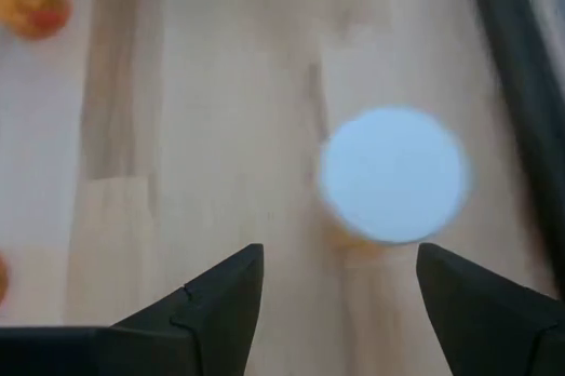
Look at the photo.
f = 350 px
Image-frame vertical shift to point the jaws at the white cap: up
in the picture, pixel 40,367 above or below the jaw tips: below
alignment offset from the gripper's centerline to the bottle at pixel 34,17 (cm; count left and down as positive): (16.6, -8.1)
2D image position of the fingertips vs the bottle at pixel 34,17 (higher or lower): lower
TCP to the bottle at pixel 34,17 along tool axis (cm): 12.2
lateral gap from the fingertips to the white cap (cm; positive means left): -1.6
